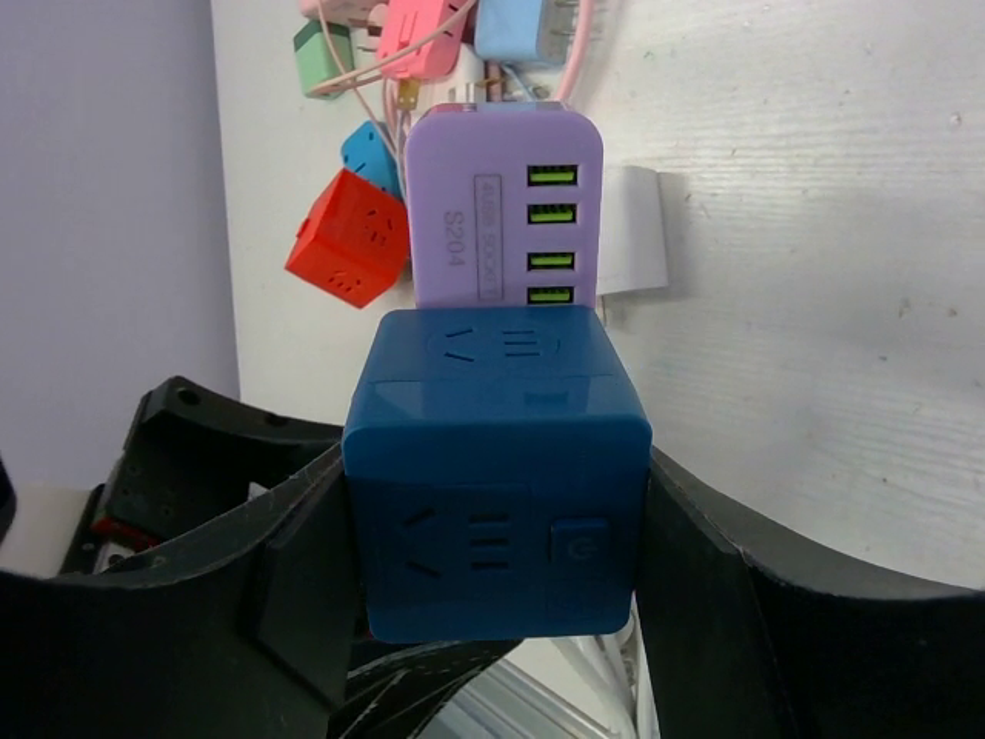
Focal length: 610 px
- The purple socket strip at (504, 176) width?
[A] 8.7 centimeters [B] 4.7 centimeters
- [B] 4.7 centimeters
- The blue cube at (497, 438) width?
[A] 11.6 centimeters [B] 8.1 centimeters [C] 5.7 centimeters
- [C] 5.7 centimeters
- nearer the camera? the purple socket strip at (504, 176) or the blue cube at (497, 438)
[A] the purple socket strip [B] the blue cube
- [B] the blue cube
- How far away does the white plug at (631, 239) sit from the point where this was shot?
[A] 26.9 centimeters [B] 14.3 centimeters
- [A] 26.9 centimeters
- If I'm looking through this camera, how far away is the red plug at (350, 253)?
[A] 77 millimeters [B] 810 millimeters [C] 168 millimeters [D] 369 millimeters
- [D] 369 millimeters
